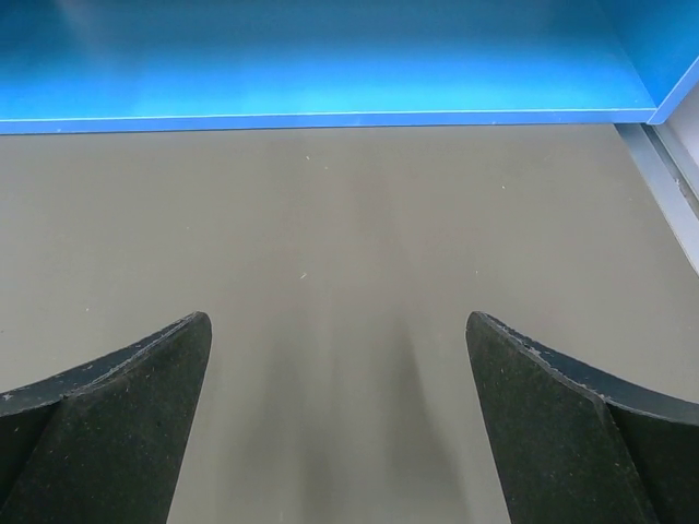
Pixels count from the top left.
Q: Report the depth value at point [538, 420]. Give it in meters. Number only.
A: 0.096
Q: Range to point [316, 91] (meters)? Number only.
A: 0.315
Q: Along the viewing direction, how far away is point [419, 308] (meters)? Number only.
A: 0.239
Q: How long would a straight line from point [364, 210] to point [538, 420] be (meters)? Number only.
A: 0.193
Q: What's the camera's distance to point [364, 210] (meters)? Number only.
A: 0.273
Q: how far away is point [341, 405] from the camera in this shot
Give it in meters. Number only.
A: 0.212
Q: Estimate the camera's range to point [647, 260]. Give it in meters. Number only.
A: 0.257
